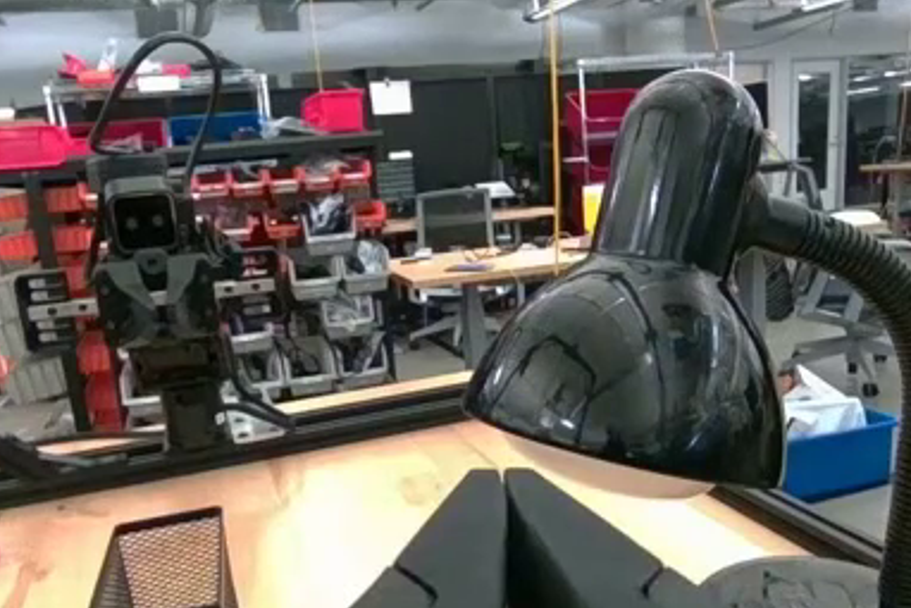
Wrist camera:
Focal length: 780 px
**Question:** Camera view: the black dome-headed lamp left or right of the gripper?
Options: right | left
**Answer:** right

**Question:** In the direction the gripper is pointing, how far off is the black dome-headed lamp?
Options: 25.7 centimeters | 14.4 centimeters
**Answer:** 14.4 centimeters

